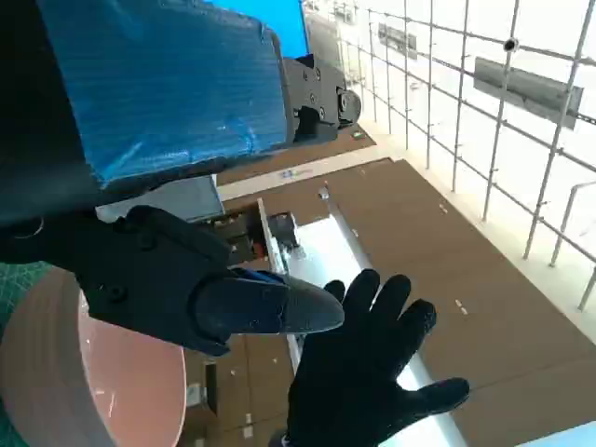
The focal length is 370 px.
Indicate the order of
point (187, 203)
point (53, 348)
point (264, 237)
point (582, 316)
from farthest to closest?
point (264, 237), point (582, 316), point (187, 203), point (53, 348)

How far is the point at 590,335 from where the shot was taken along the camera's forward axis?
2.316 m

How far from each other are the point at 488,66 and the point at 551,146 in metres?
0.880

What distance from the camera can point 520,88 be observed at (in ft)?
9.138

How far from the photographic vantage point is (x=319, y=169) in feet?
14.269

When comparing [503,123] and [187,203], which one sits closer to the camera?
[187,203]

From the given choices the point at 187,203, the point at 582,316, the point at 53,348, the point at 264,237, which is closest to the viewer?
the point at 53,348

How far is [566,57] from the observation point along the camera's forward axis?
2.399 m

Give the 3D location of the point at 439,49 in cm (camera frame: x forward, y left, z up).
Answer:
(360.5, -141.6, 175.2)

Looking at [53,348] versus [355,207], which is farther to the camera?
[355,207]

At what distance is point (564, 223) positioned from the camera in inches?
107.27

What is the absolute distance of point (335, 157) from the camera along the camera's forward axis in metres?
4.495

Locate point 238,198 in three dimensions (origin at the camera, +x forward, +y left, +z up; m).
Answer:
(4.090, 0.647, 0.302)

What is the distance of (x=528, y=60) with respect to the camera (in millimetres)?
2694

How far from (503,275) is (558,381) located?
0.793 metres

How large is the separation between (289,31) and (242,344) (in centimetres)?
201.8

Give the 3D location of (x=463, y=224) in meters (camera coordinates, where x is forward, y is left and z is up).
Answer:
(3.070, -1.405, 0.008)

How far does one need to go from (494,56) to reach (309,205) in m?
2.087

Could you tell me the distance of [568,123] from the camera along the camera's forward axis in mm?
2507

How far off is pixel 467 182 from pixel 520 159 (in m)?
0.703

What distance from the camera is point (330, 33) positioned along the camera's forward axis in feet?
17.641

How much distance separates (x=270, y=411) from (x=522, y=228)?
2518 mm

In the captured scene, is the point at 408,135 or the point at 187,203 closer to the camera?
the point at 187,203
